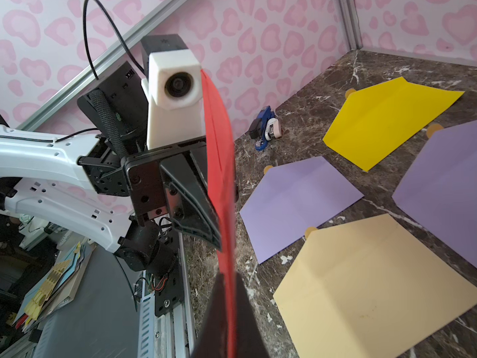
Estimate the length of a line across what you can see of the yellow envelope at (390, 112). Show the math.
True size: about 13.9 cm
Opposite edges: (370, 86), (409, 137)
Apparent size = sqrt((409 - 370)^2 + (137 - 86)^2) = 64 px
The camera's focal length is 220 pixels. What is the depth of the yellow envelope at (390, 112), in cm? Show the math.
Depth = focal length * true size / apparent size = 220 * 13.9 / 64 = 47.8 cm
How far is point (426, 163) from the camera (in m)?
0.345
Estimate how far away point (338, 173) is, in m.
0.447
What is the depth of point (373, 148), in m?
0.440
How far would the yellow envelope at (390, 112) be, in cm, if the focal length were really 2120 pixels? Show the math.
Depth = focal length * true size / apparent size = 2120 * 13.9 / 64 = 460.4 cm
